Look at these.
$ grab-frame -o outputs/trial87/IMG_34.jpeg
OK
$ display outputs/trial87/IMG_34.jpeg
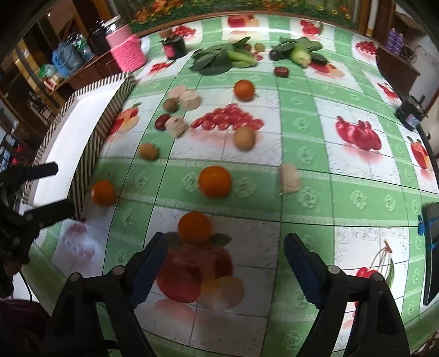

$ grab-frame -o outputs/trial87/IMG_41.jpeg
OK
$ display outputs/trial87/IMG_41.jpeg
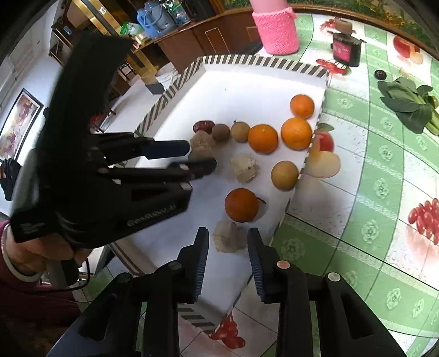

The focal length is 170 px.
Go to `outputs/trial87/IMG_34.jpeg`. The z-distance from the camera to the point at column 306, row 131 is 196 mm.
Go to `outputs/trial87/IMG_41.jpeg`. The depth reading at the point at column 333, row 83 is 194 mm.
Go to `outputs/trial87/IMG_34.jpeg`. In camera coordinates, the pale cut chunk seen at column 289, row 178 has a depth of 148 mm.
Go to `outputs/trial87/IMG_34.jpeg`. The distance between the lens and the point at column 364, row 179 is 156 mm.
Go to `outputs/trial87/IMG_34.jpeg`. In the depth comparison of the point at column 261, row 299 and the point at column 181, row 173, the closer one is the point at column 261, row 299.
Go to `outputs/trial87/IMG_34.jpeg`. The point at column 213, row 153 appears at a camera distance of 200 mm.
